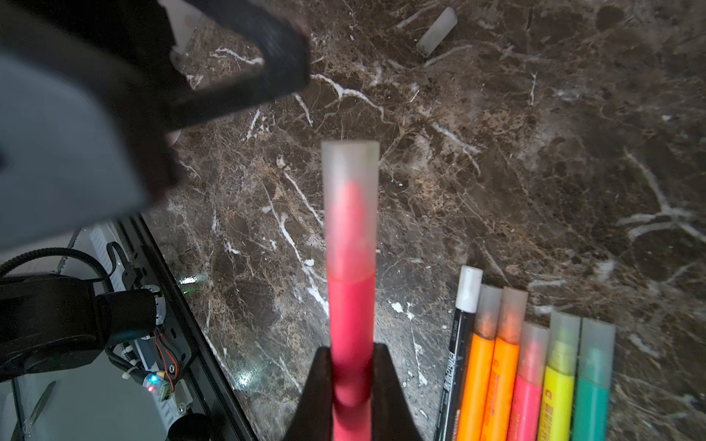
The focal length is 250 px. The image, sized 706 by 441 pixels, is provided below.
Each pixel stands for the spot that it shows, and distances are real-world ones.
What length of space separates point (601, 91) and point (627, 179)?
62 mm

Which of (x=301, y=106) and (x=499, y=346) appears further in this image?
(x=301, y=106)

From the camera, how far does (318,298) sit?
0.257m

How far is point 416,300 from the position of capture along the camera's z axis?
0.217 m

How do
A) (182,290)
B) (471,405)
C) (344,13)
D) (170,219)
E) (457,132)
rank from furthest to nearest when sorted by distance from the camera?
(170,219), (182,290), (344,13), (457,132), (471,405)

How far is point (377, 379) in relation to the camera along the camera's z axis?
0.075 m

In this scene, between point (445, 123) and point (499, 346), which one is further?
point (445, 123)

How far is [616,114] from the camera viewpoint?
0.172 metres

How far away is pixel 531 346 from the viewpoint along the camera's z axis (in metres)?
0.172

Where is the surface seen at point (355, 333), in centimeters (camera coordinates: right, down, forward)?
(0.1, 3.3, 7.6)

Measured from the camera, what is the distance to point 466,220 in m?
0.207

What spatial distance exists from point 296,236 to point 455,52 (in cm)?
22.9

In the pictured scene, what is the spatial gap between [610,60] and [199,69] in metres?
0.485

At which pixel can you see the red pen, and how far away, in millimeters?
(350, 305), 73 millimeters

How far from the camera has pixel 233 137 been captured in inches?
13.23

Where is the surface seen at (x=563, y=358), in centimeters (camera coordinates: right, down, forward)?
(14.1, 8.6, 16.4)

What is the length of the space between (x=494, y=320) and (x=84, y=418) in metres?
0.660

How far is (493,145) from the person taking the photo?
20.3 centimetres
